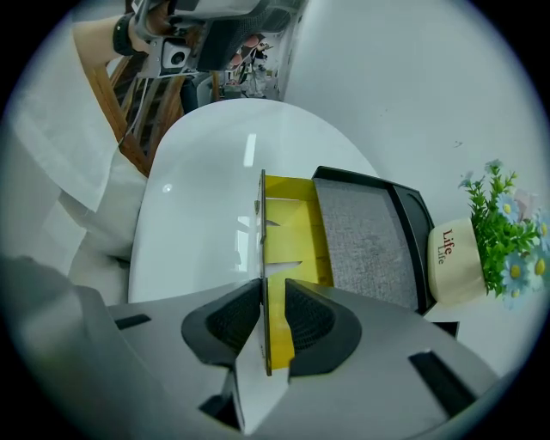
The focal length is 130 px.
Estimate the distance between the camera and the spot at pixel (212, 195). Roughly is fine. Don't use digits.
Twenty centimetres.
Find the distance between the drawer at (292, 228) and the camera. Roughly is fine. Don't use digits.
Seventeen centimetres.
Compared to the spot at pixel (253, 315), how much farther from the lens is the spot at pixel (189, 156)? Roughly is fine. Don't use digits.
Twelve centimetres.
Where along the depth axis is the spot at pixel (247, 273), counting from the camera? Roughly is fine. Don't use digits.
Sixteen centimetres.
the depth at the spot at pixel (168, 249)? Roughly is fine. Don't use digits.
Fifteen centimetres.
